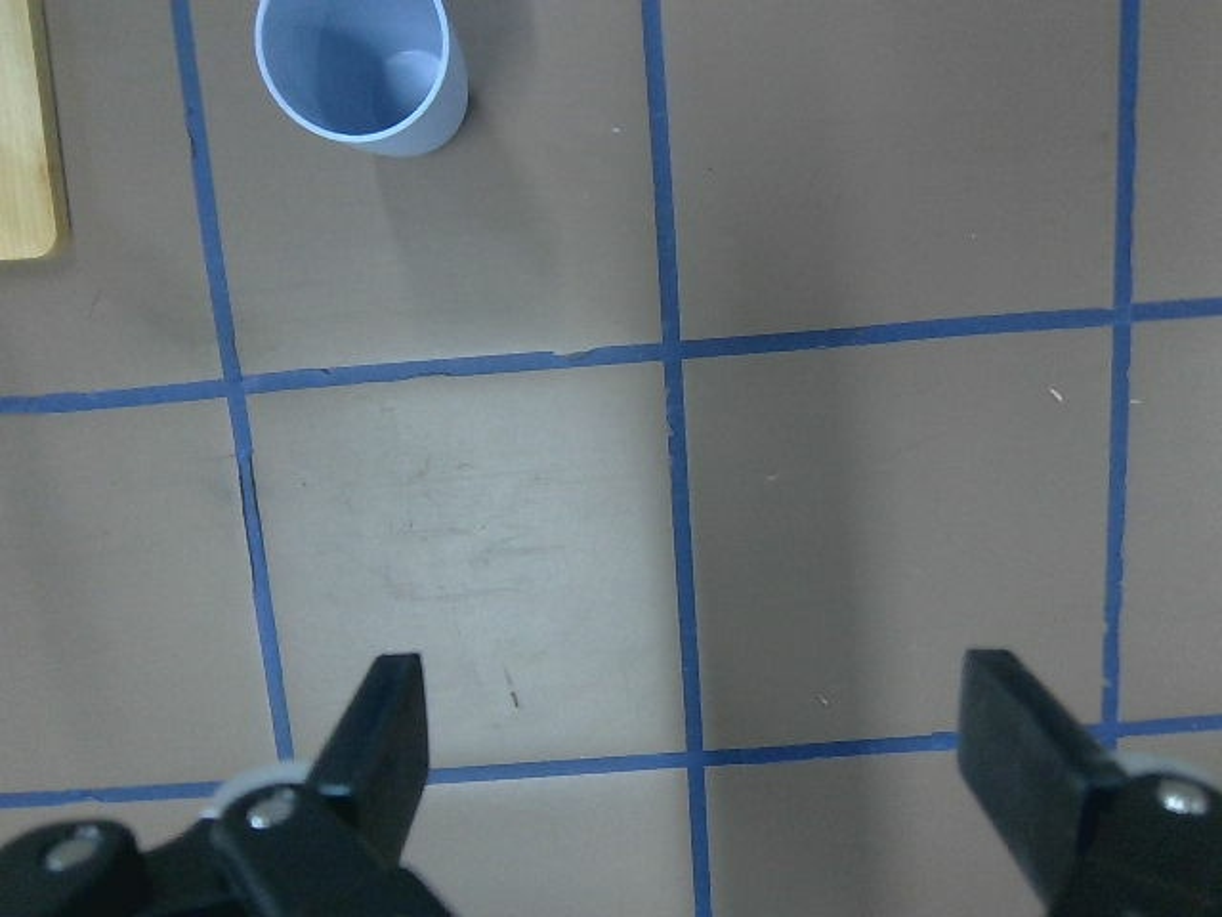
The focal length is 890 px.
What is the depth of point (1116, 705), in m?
0.496
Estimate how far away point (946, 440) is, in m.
0.480
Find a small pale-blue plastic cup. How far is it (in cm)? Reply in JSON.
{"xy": [363, 71], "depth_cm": 43.8}
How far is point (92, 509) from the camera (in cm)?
48.6
